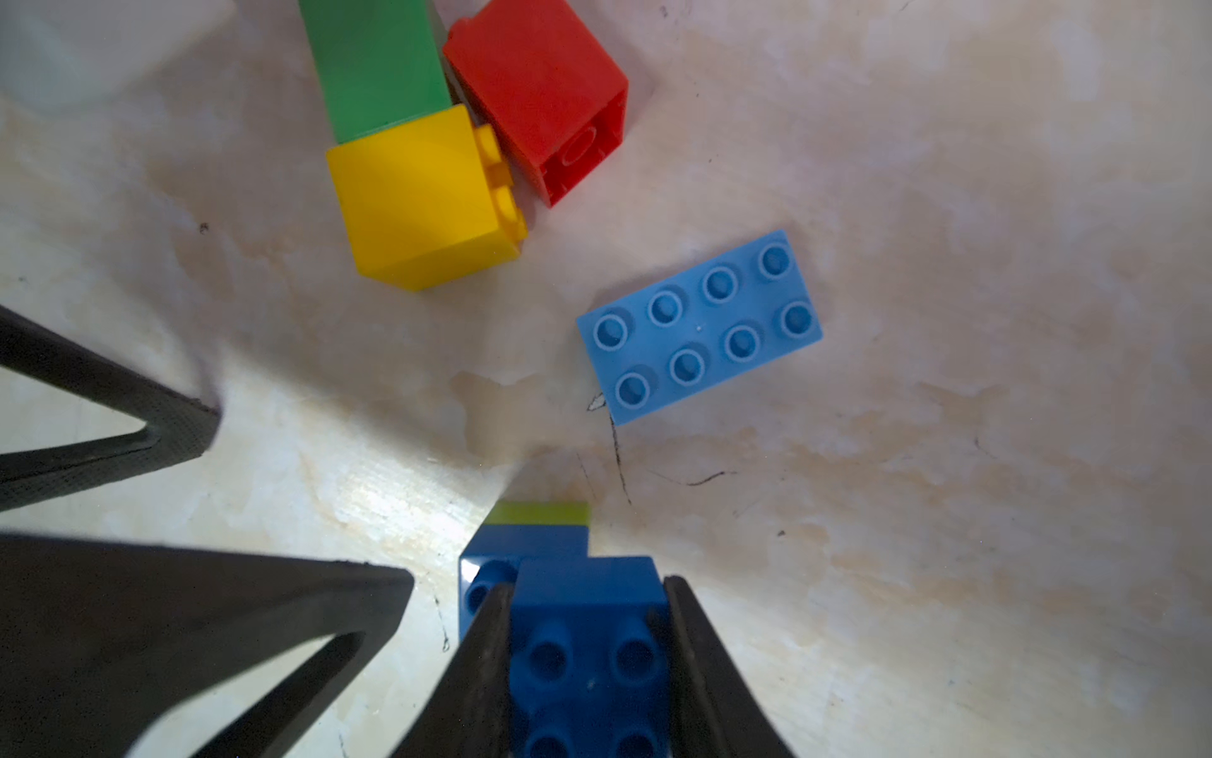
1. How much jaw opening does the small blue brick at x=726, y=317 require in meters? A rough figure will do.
0.03 meters
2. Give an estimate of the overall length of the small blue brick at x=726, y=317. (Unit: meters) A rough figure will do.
0.06 meters
